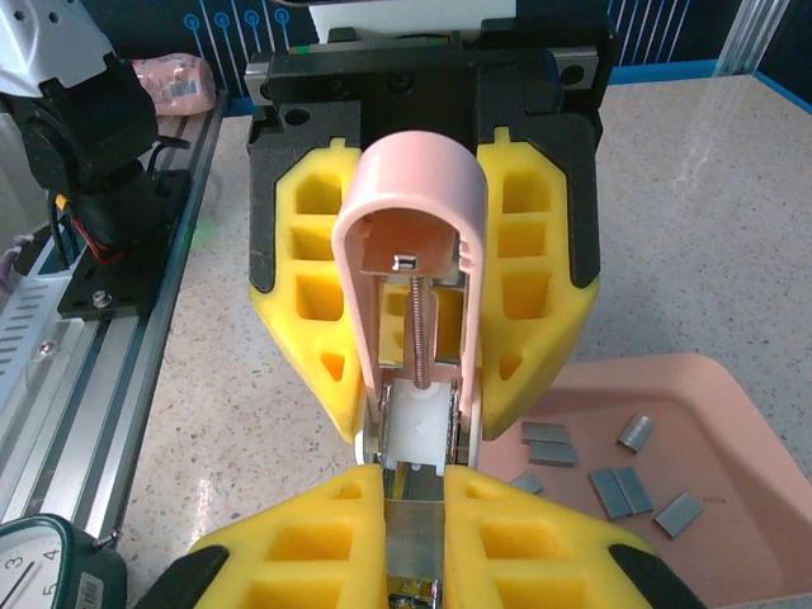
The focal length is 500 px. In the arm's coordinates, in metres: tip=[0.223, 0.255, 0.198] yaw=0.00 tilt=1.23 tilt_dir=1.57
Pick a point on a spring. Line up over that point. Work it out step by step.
Spring: at (421, 331)
Spot straight below the gripper: (415, 501)
Gap right in the image ≈ 0.001 m
Gap up in the image ≈ 0.023 m
Image right, in the arm's axes = (cos(yaw), sin(yaw)) = (cos(0.00), sin(0.00)) = (1.000, 0.000)
Image up, in the arm's axes = (-sin(yaw), cos(yaw)) = (0.000, 1.000)
Move = gap right × image right + gap up × image up = 0.001 × (1.000, 0.000) + 0.023 × (0.000, 1.000) = (0.001, 0.023) m
Target = tip + move = (0.223, 0.255) + (0.001, 0.023) = (0.224, 0.278) m
Length of the move = √(0.001² + 0.023²) = 0.023 m
Lined up before the move (within 0.02 m)? 0.023 ≥ 0.02, so no
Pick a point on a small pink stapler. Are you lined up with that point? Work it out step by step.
Small pink stapler: at (419, 190)
Spot straight below the gripper: (415, 501)
Gap right in the image ≈ 0.000 m
Gap up in the image ≈ 0.017 m
Image right, in the arm's axes = (cos(yaw), sin(yaw)) = (cos(0.00), sin(0.00)) = (1.000, 0.000)
Image up, in the arm's axes = (-sin(yaw), cos(yaw)) = (0.000, 1.000)
Move = gap right × image right + gap up × image up = 0.000 × (1.000, 0.000) + 0.017 × (0.000, 1.000) = (0.000, 0.017) m
Target = tip + move = (0.223, 0.255) + (0.000, 0.017) = (0.223, 0.272) m
Length of the move = √(0.000² + 0.017²) = 0.017 m
Lined up (within 0.02 m)? 0.017 < 0.02, so yes
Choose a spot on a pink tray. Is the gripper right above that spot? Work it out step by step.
Pink tray: at (736, 419)
Spot straight below the gripper: (415, 501)
Gap right in the image ≈ 0.185 m
Gap up in the image ≈ 0.110 m
Image right, in the arm's axes = (cos(yaw), sin(yaw)) = (cos(0.00), sin(0.00)) = (1.000, 0.000)
Image up, in the arm's axes = (-sin(yaw), cos(yaw)) = (0.000, 1.000)
Move = gap right × image right + gap up × image up = 0.185 × (1.000, 0.000) + 0.110 × (0.000, 1.000) = (0.185, 0.110) m
Target = tip + move = (0.223, 0.255) + (0.185, 0.110) = (0.408, 0.365) m
Length of the move = √(0.185² + 0.110²) = 0.215 m
Lined up (within 0.02 m)? 0.215 ≥ 0.02, so no
